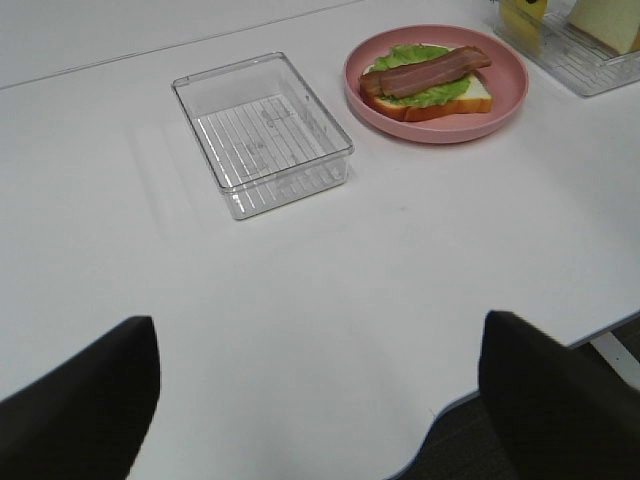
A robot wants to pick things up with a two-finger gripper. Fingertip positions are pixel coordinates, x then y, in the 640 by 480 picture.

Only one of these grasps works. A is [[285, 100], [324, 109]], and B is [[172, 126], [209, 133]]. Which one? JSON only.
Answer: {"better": "B", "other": "slips"}

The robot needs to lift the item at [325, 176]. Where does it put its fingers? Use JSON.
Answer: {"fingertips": [[295, 124], [331, 109]]}

